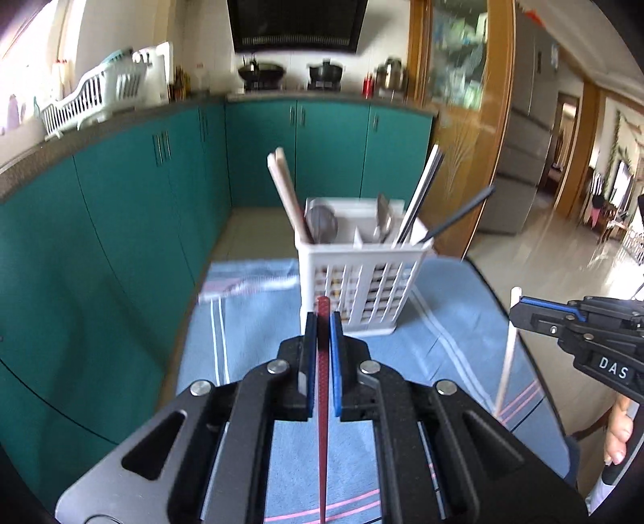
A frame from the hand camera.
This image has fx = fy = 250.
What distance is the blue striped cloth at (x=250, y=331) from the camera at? 320 mm
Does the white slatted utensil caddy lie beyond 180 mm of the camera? yes
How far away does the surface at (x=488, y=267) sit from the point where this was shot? 1312 mm
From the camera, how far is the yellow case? I can't spot any yellow case.
